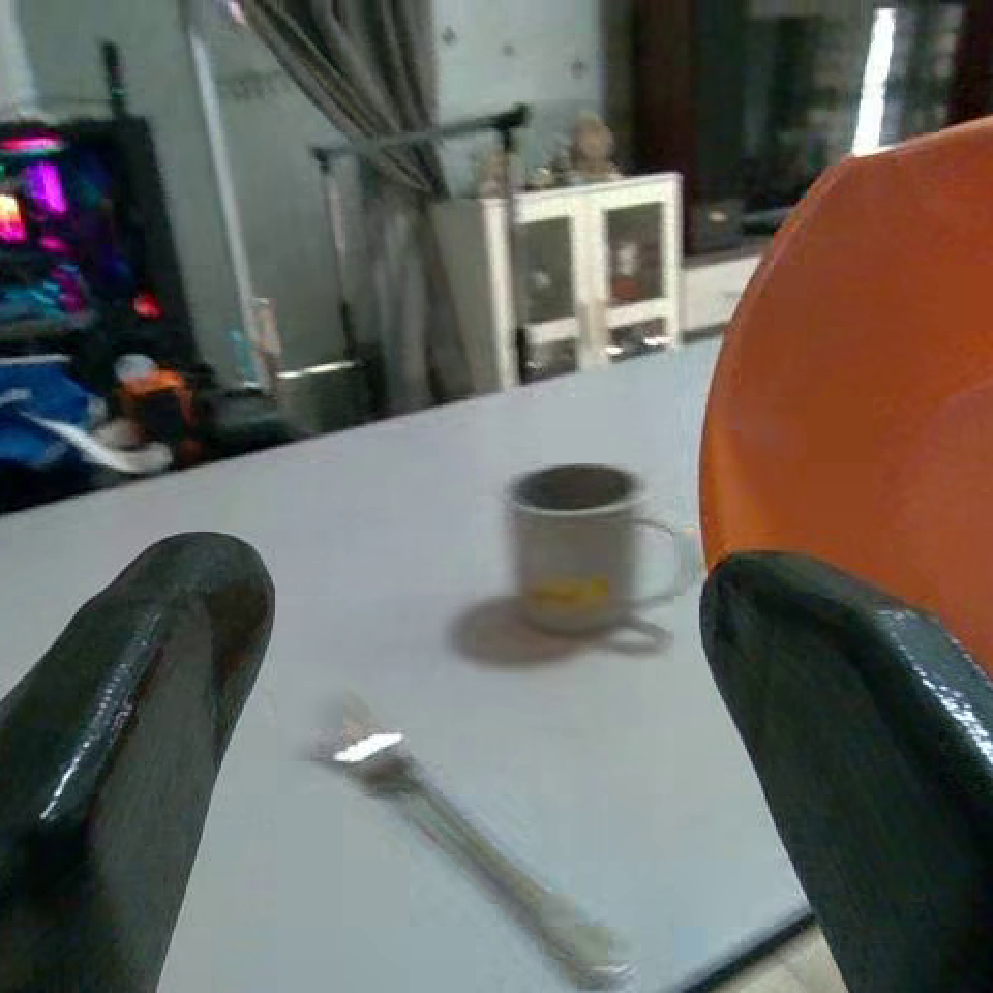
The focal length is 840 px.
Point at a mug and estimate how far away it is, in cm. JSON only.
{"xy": [582, 545], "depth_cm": 44.5}
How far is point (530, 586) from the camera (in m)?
0.468
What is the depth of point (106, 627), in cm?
7.3
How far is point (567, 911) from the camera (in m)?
0.289
